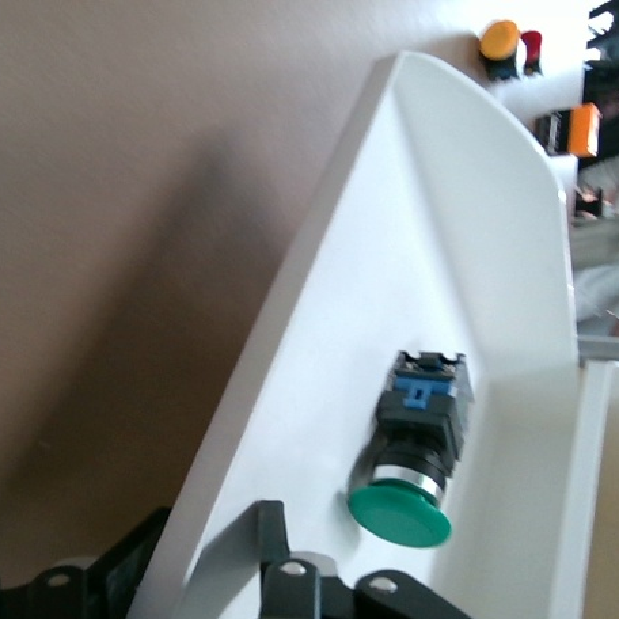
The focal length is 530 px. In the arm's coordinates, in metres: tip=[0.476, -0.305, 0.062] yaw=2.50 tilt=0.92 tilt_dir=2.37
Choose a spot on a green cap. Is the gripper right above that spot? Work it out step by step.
Green cap: at (398, 512)
Where the gripper would land: (82, 471)
Gap right in the picture ≈ 0.054 m
Gap up in the picture ≈ -0.007 m
Picture right, in the arm's axes = (cos(yaw), sin(yaw)) = (cos(2.50), sin(2.50)) = (-0.801, 0.598)
Picture up, in the arm's axes = (-sin(yaw), cos(yaw)) = (-0.598, -0.801)
Move = gap right × picture right + gap up × picture up = 0.054 × (-0.801, 0.598) + (-0.007) × (-0.598, -0.801) = (-0.039, 0.038) m
New position = tip + move = (0.476, -0.305) + (-0.039, 0.038) = (0.437, -0.267) m
Distance to move = √((-0.039)² + 0.038²) = 0.054 m
Lined up (within 0.02 m)? 0.054 ≥ 0.02, so no
